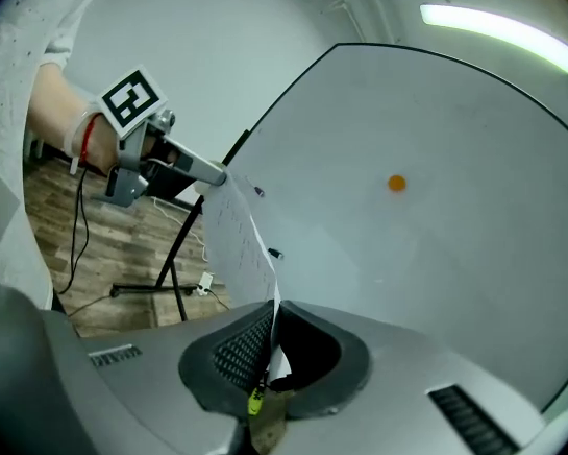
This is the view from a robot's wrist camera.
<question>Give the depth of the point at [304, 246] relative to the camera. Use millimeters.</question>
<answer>342</answer>
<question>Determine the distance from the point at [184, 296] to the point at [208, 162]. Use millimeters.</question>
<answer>1424</answer>
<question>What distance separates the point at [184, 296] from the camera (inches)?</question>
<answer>46.3</answer>
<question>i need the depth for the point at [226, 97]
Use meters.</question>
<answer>1.294</answer>
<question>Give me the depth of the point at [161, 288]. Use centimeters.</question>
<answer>101.0</answer>
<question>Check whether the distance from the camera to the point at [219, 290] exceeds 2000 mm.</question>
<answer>no</answer>
